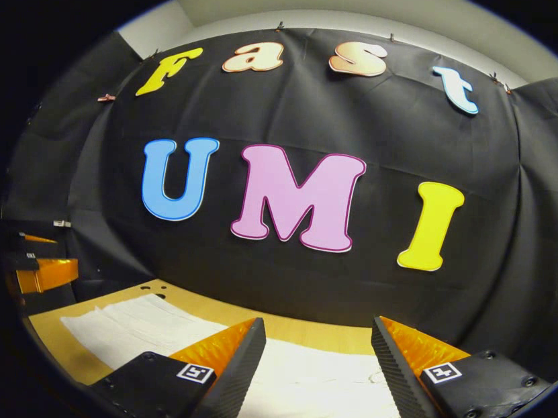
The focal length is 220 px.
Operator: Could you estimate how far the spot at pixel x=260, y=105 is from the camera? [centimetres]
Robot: 58.8 cm
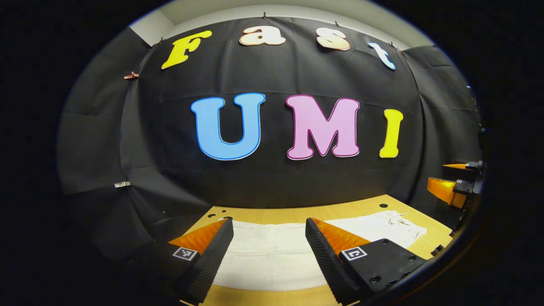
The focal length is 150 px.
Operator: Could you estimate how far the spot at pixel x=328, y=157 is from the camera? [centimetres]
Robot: 61.1 cm
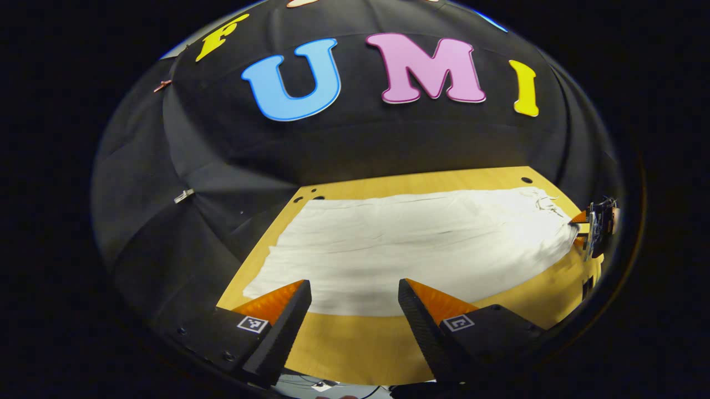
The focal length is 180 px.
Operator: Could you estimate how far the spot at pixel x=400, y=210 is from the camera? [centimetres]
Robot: 50.8 cm
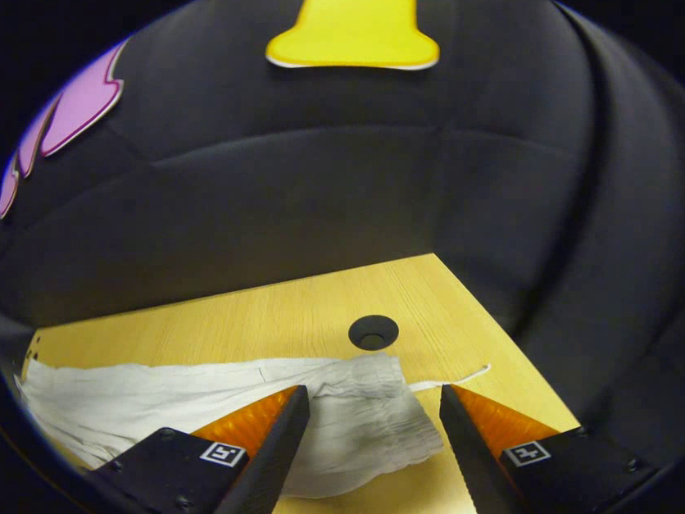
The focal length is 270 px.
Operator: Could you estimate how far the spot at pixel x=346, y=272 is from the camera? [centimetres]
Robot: 42.1 cm
